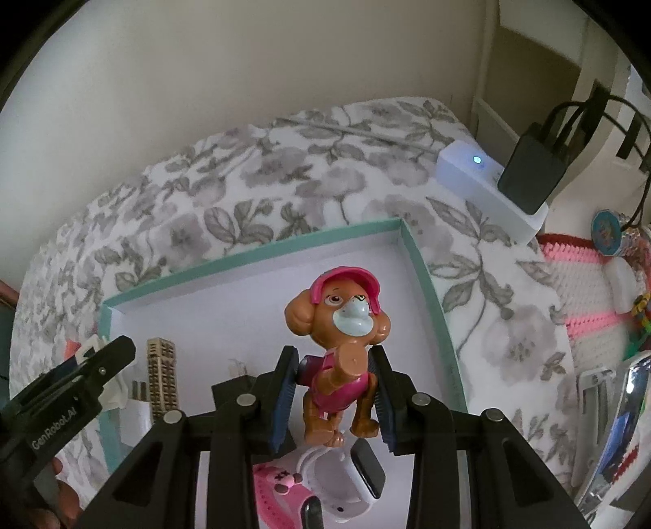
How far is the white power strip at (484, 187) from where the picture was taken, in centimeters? 17.6cm
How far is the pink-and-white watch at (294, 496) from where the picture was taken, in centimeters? 9.9cm
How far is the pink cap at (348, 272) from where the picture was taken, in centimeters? 11.2cm
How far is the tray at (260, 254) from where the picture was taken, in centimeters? 17.5cm
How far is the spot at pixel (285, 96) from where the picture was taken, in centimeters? 30.4cm
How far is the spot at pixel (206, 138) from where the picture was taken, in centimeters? 30.6cm
